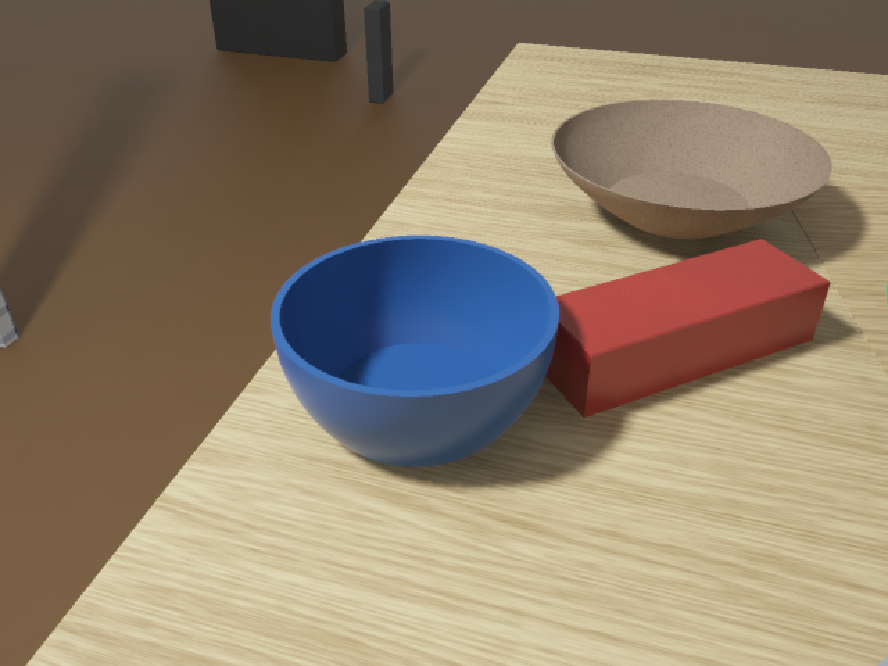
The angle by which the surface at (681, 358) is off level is 90 degrees.
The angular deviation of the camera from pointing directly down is 54 degrees.
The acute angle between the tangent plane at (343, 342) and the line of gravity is 29 degrees.
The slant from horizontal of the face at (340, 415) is 81 degrees.
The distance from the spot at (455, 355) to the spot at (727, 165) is 23.7 cm.
